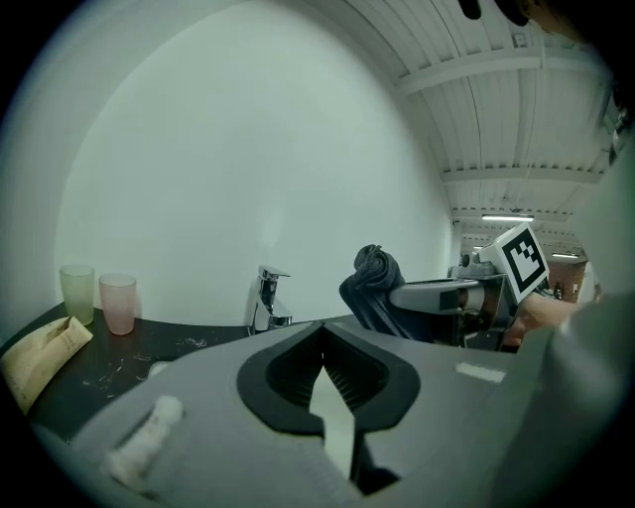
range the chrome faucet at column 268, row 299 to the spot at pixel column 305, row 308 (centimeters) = 20
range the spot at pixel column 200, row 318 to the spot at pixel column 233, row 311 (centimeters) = 8
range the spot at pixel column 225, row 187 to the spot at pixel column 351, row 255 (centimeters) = 49
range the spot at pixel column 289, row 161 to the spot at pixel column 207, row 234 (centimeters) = 31
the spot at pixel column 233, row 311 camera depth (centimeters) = 34
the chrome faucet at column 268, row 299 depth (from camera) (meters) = 0.31
